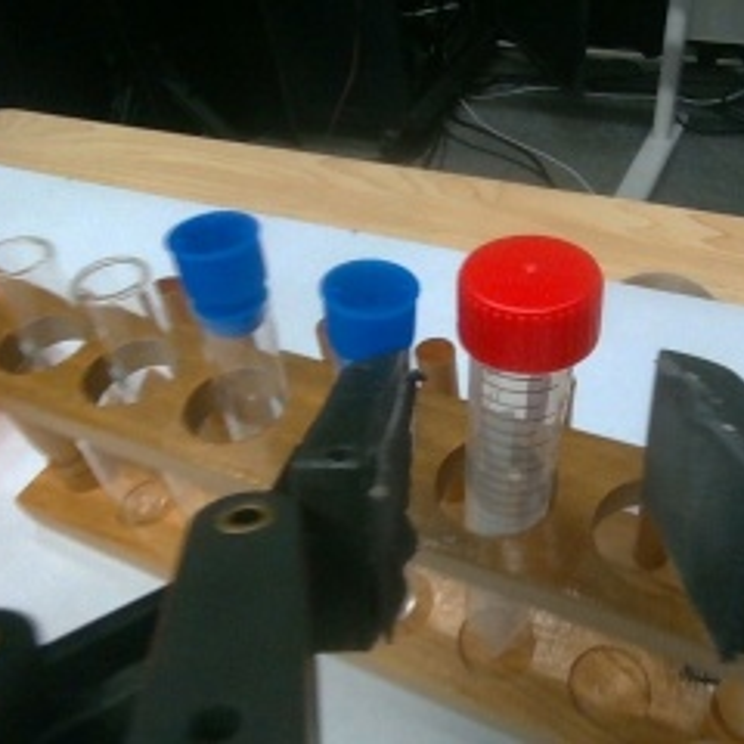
Q1. Trimming the picture from its right side, which would disappear sooner: the red cap @ [531, 277] or the blue cap @ [370, 286]?
A1. the red cap

Q2. Starting above the blue cap @ [370, 286], does the gripper need to move right in the image to reach the red cap @ [531, 277]?
A2. yes

